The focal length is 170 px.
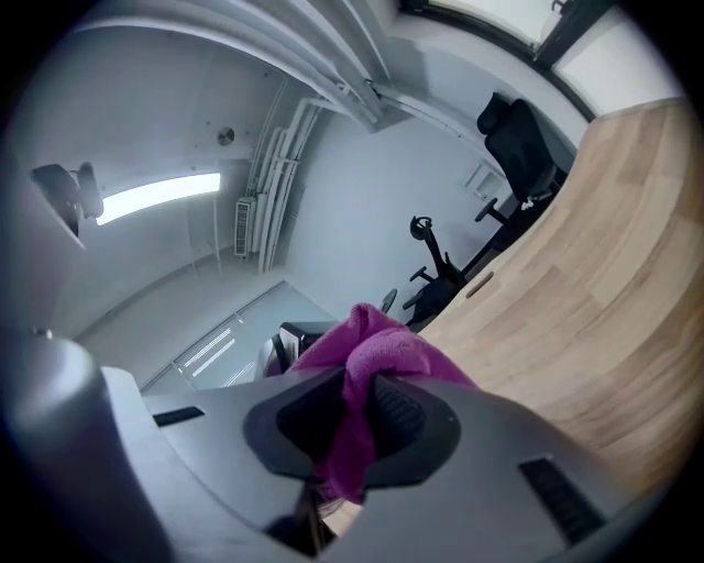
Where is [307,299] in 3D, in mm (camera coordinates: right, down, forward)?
(-859, 325, 2855)

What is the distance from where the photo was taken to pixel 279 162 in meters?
1.66

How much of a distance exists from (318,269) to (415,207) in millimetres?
1737

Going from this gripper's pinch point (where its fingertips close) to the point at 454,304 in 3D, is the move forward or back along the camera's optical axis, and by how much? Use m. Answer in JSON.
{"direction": "forward", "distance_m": 0.413}

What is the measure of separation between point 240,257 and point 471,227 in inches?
142.35

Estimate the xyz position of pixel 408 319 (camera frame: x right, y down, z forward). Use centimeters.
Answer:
(80.4, 58.6, 244.5)

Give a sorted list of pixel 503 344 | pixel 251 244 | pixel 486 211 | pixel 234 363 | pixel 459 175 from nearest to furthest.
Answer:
pixel 503 344
pixel 486 211
pixel 459 175
pixel 234 363
pixel 251 244

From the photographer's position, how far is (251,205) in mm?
1841

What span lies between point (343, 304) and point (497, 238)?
2299 millimetres

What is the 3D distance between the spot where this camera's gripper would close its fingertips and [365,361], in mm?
20

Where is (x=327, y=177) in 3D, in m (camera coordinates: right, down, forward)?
(-0.390, -1.401, 2.011)

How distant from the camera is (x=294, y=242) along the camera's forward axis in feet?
8.84

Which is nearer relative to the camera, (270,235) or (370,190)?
(370,190)

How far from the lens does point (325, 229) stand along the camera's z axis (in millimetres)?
2353

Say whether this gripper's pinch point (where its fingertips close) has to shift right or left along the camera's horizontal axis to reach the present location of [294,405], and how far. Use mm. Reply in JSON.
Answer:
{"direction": "left", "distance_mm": 22}

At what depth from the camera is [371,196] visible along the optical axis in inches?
75.37

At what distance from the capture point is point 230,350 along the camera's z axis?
1.76m

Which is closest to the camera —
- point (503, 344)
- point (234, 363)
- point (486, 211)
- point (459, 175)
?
point (503, 344)

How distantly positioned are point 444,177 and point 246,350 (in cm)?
317.8

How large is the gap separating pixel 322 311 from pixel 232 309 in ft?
4.72

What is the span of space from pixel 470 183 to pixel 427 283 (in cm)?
129.7

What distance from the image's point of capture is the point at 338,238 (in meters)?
2.32

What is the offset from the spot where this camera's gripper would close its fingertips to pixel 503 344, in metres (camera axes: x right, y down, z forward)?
(0.288, 0.069, 0.138)

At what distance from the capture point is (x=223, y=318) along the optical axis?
1.95 meters

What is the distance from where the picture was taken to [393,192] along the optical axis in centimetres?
179.7

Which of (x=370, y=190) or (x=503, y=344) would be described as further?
(x=370, y=190)
